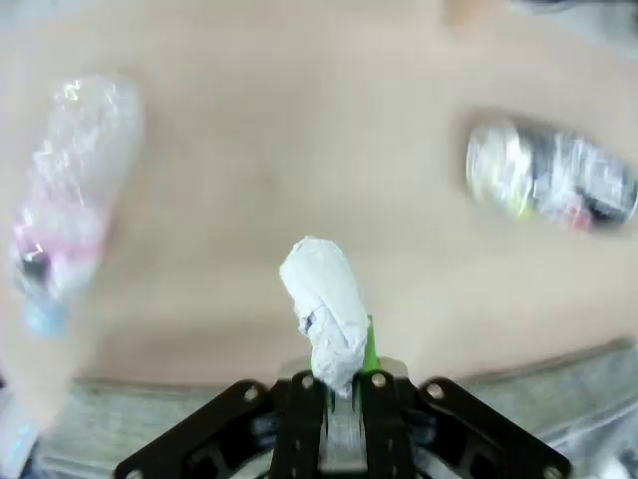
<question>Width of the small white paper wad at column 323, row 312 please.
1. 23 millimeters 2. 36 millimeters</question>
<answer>1</answer>
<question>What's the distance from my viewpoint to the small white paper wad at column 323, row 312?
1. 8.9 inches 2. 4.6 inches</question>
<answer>2</answer>
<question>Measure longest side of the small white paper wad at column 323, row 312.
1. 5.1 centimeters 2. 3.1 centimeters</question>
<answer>1</answer>
